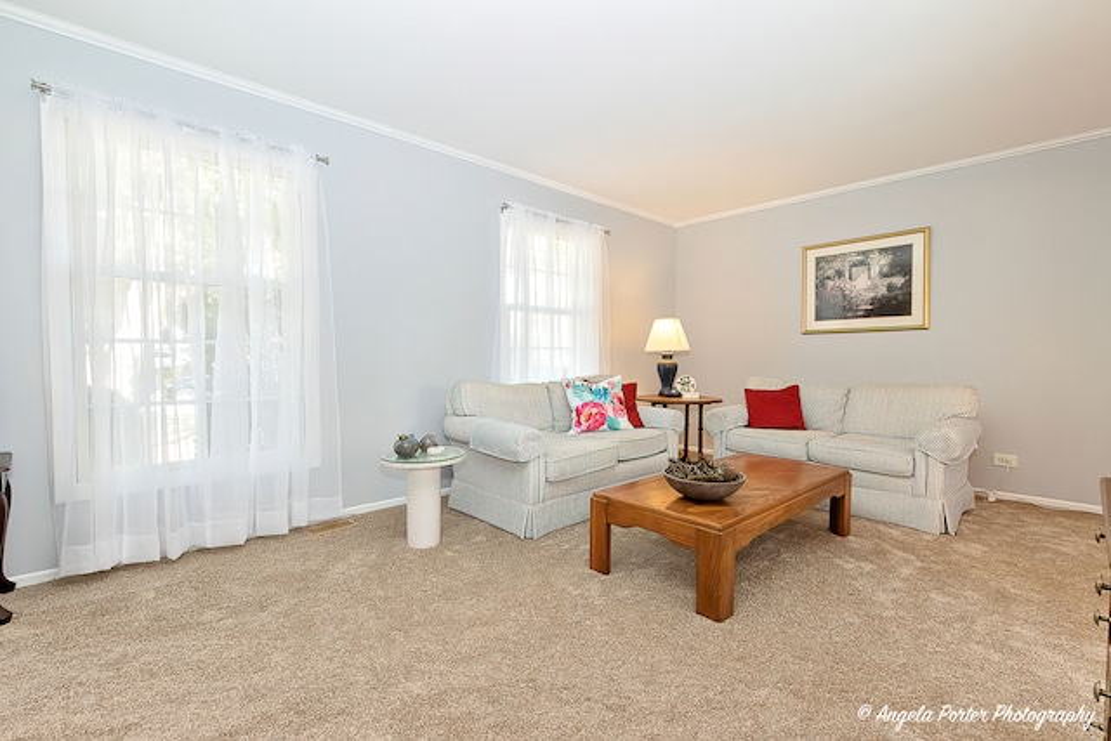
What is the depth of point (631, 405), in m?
4.172
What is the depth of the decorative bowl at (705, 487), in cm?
227.5
